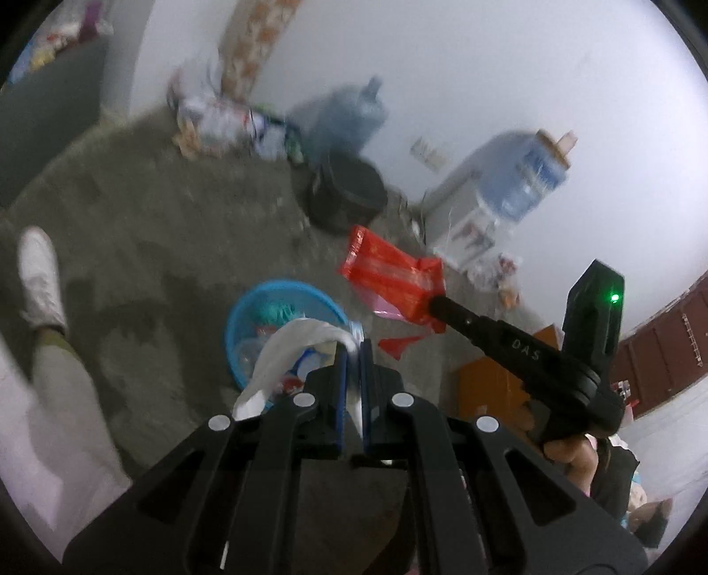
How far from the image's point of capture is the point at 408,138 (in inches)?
45.17

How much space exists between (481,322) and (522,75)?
126.7 cm

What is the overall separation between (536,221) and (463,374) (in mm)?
962

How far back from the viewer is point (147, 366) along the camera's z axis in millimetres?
445

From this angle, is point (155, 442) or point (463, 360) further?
point (463, 360)

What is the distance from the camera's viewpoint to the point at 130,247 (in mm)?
531

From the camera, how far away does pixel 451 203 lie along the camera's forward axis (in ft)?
4.080

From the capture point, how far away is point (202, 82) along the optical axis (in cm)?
79.8

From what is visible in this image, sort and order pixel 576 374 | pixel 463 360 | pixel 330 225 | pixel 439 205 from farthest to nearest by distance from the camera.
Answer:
pixel 439 205, pixel 463 360, pixel 330 225, pixel 576 374

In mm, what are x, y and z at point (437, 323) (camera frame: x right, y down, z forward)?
(68, 36, 220)

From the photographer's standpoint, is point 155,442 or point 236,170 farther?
point 236,170

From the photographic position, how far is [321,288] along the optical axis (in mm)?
822

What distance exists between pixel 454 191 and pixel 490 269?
0.505m

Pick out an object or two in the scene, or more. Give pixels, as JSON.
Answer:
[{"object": "white shoe", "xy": [40, 274]}, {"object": "limp white plastic bag", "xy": [283, 354]}]

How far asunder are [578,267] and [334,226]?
1629 millimetres

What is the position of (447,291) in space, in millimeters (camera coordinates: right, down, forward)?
(425, 47, 1217)

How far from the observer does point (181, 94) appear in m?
0.764

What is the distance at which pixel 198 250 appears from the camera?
65.2cm
